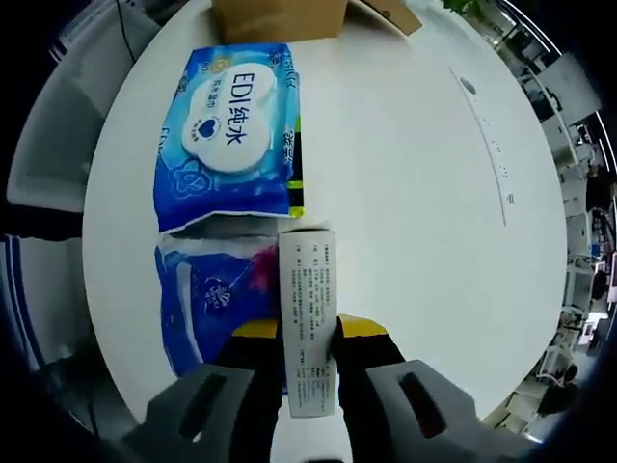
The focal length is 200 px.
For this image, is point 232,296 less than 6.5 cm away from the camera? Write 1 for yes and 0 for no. 0
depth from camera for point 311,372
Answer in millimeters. 83 mm
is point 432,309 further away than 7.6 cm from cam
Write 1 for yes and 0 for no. 1
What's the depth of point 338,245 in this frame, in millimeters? 160 mm
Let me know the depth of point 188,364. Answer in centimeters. 8.4 cm
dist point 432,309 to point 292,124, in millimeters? 205 mm
